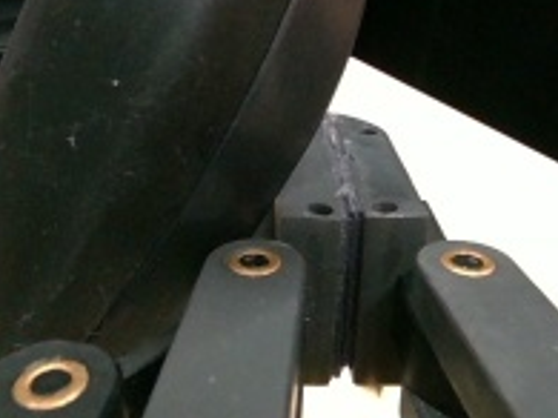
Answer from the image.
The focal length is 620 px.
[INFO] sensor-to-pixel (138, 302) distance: 8cm
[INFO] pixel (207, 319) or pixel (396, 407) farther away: Pixel (396, 407)
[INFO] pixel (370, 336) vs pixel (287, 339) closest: Pixel (287, 339)
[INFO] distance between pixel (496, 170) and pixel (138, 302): 44cm
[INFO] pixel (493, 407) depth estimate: 6cm
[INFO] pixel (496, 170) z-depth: 48cm
